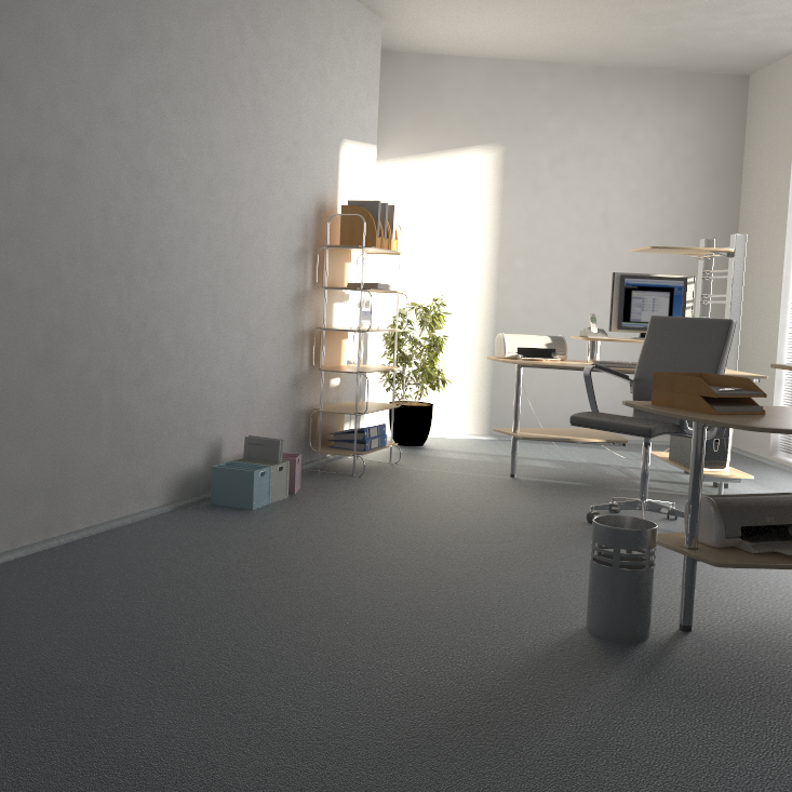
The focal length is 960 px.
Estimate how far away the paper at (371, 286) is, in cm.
609.9
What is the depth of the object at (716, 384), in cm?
331.0
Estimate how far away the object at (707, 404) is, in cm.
331.5
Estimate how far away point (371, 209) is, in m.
5.923
